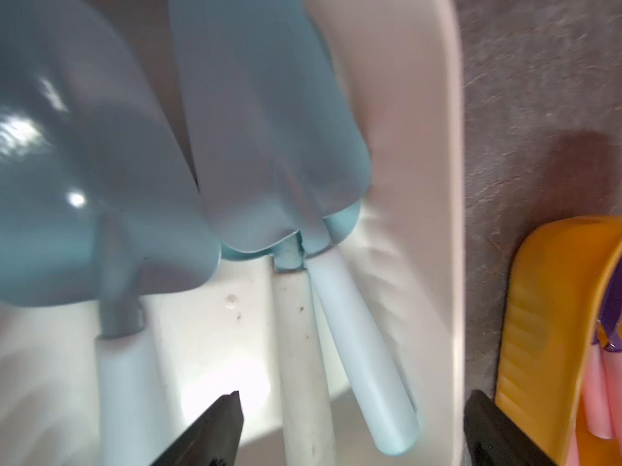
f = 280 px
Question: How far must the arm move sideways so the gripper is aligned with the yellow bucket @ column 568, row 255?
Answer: 148 millimetres right

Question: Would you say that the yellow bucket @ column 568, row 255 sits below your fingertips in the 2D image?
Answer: no

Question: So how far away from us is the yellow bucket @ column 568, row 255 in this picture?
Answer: roughly 190 millimetres

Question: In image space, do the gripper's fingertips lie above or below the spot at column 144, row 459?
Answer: above

